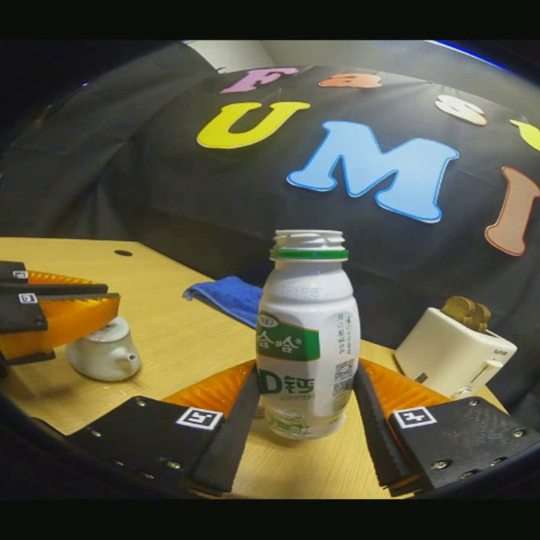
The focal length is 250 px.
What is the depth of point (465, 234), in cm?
47.8
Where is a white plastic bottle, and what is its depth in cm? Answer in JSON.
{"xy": [309, 327], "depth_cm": 11.1}
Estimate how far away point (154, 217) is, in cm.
69.4
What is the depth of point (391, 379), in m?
0.113
